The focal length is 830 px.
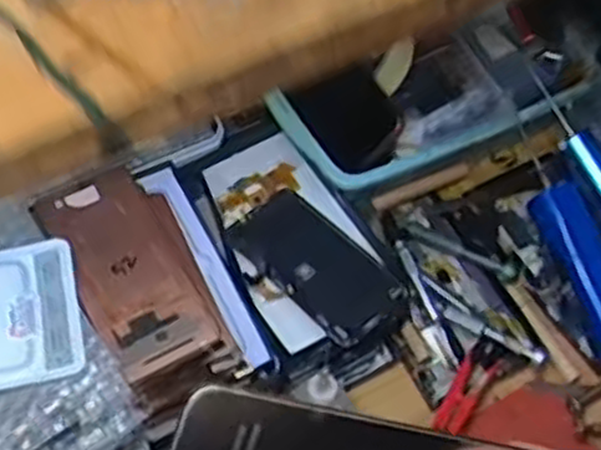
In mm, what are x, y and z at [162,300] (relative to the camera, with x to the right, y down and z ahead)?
(-89, 49, 535)

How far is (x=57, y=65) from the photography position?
22.5 centimetres

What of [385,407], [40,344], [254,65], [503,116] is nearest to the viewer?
[254,65]

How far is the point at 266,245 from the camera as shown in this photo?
611 millimetres

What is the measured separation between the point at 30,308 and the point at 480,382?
30.4 cm

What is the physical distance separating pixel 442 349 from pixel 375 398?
0.196 feet

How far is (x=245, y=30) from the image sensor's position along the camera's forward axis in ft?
0.77

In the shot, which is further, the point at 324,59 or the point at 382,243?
the point at 382,243

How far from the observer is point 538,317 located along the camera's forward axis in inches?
24.21

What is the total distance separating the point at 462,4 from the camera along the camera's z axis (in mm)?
258

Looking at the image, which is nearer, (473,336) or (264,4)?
(264,4)

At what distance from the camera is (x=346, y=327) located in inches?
22.22

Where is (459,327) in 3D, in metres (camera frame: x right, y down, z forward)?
(0.117, 0.075, 0.606)

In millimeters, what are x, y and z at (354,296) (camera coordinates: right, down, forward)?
(38, 50, 579)

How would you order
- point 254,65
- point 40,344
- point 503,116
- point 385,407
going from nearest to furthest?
point 254,65
point 40,344
point 385,407
point 503,116

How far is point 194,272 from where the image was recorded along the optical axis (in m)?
0.55

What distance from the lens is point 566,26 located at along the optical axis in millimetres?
684

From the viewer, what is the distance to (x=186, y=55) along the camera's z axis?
229mm

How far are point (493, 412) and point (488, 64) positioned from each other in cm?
28.4

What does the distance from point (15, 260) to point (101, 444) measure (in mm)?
126

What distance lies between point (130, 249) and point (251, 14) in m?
0.34

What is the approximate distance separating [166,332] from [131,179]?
0.394 feet

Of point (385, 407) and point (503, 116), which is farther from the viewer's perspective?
point (503, 116)
